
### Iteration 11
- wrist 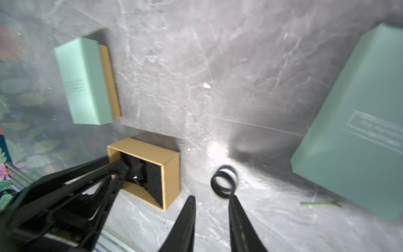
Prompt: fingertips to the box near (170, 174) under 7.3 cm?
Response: Yes


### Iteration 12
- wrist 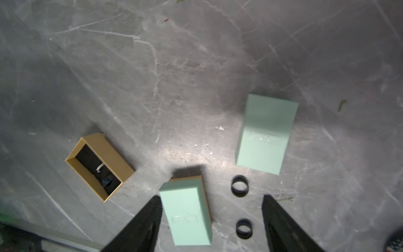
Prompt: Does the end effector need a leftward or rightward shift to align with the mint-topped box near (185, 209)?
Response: Left

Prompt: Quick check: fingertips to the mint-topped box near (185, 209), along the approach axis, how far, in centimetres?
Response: 5.0 cm


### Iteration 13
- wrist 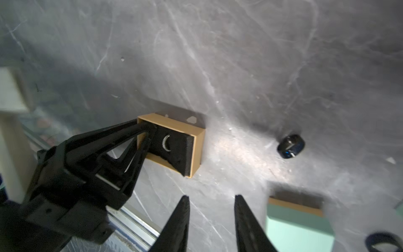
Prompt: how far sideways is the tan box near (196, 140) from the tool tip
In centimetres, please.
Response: 1.2 cm left

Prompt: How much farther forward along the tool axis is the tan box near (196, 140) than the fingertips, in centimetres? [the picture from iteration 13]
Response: 6.4 cm

